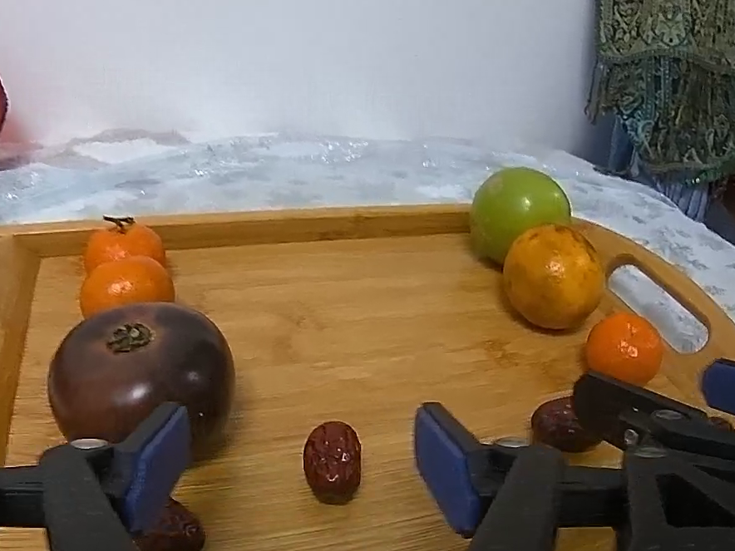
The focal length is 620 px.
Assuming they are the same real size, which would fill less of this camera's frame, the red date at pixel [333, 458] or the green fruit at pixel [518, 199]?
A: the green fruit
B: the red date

A

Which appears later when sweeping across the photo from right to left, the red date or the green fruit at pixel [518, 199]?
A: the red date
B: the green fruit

A

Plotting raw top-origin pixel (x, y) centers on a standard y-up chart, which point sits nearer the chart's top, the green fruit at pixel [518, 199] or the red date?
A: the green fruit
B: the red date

B

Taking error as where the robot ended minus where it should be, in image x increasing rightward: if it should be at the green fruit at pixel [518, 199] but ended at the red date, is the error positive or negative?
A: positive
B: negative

B

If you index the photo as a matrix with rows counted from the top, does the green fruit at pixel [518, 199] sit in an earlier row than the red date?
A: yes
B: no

A

